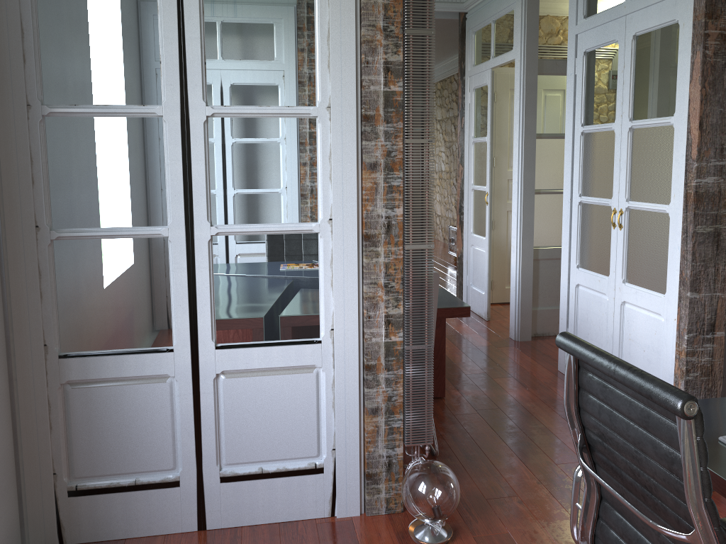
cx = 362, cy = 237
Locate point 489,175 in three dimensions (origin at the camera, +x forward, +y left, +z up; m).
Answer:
(5.39, -1.09, 0.53)

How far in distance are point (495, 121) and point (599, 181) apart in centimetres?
240

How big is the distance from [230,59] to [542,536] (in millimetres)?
2114

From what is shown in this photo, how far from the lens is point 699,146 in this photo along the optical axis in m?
2.47

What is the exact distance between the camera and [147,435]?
2.35 meters

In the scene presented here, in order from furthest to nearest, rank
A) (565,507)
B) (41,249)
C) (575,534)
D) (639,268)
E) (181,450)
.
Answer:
(639,268) → (565,507) → (181,450) → (41,249) → (575,534)

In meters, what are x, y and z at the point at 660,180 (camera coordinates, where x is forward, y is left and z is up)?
(3.16, -1.50, 0.29)

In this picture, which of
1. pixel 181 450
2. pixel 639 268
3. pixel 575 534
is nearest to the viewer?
pixel 575 534

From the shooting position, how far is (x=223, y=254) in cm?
233

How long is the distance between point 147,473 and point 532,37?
388 cm

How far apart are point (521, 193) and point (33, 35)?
355 centimetres

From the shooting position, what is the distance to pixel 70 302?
7.40ft

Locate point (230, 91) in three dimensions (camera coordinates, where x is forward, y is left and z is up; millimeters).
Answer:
(2266, 477, 527)

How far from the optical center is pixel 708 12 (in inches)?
95.1

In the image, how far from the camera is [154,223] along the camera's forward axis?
2.27 metres

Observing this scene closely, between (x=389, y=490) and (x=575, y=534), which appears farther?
(x=389, y=490)

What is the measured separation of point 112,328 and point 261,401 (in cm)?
62

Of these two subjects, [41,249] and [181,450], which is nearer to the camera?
[41,249]

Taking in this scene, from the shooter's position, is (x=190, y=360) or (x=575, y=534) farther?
(x=190, y=360)

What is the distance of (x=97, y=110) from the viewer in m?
2.18

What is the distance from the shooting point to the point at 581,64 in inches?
151

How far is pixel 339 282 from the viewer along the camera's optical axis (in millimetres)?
2390

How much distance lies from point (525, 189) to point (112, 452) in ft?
11.4
